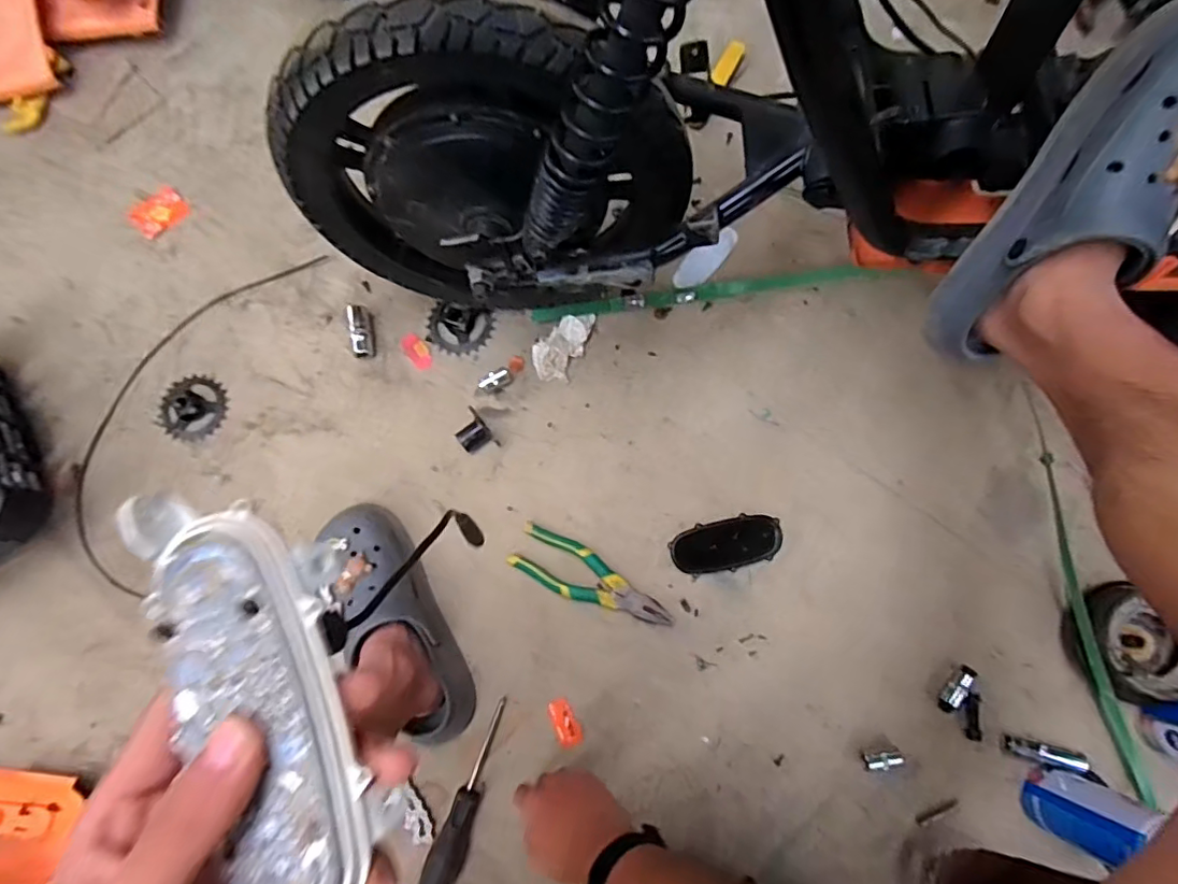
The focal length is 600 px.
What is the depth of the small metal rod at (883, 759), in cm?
64.9
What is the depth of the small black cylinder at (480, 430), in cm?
73.7
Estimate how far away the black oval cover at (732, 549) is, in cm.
70.8
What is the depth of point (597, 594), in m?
0.685
